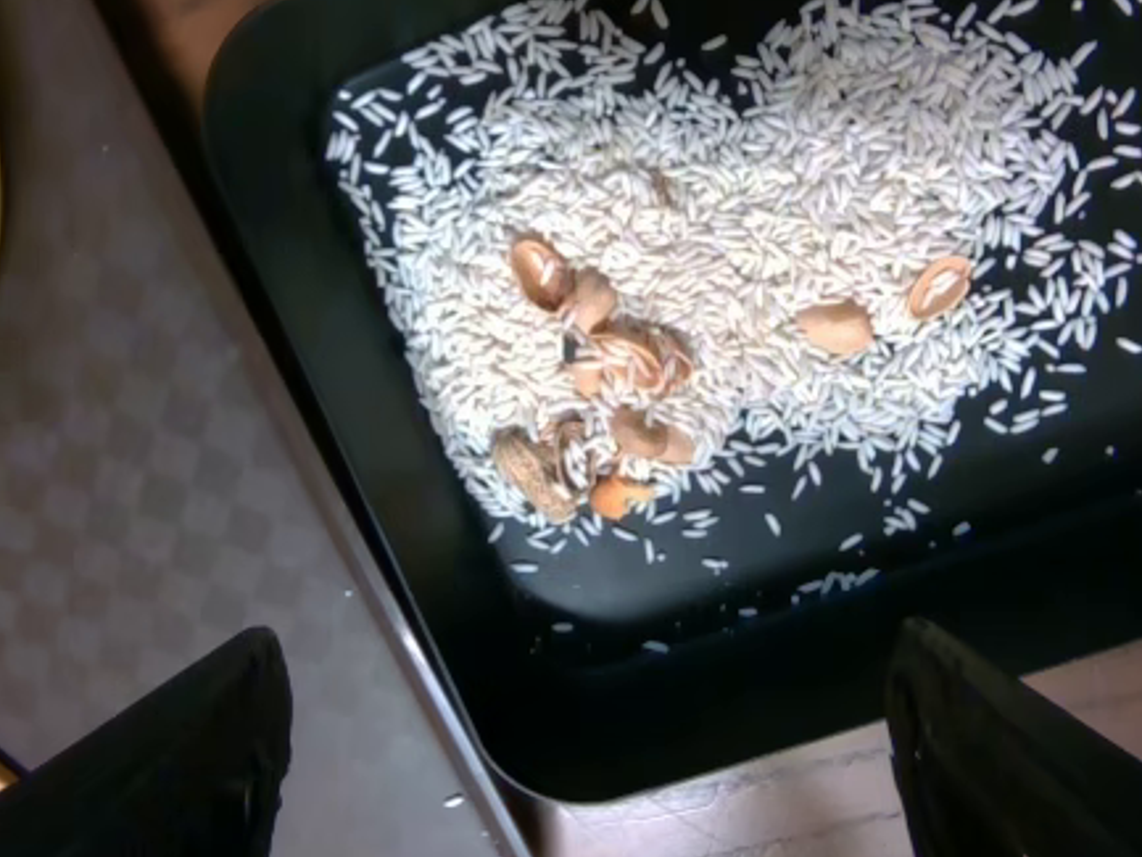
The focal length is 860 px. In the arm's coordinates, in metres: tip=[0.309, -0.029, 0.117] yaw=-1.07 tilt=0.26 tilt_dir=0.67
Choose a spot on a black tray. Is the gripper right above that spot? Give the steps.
Black tray: at (1116, 547)
Where the gripper would land: (596, 444)
Error right in the image ≈ 0.128 m
Error up in the image ≈ -0.024 m
Image right, in the arm's axes = (cos(yaw), sin(yaw)) = (cos(-1.07), sin(-1.07)) = (0.480, -0.877)
Image up, in the arm's axes = (-sin(yaw), cos(yaw)) = (0.877, 0.480)
Move = error right · image right + error up · image up = 0.128 · (0.480, -0.877) + (-0.024) · (0.877, 0.480) = (0.040, -0.124) m
New position = tip + move = (0.309, -0.029) + (0.040, -0.124) = (0.349, -0.153) m
Distance to move = √(0.040² + (-0.124)²) = 0.130 m
Lined up (within 0.02 m)? 0.130 ≥ 0.02, so no
